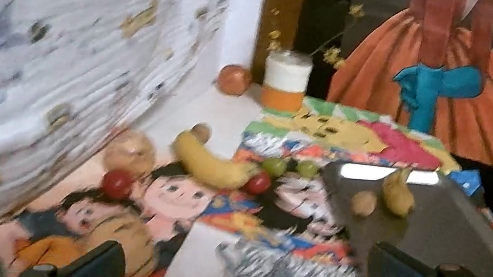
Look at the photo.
Operator: For a two-finger grasp, how wide is the partly hidden red fruit at pixel (118,182)?
Robot: 1.2 inches
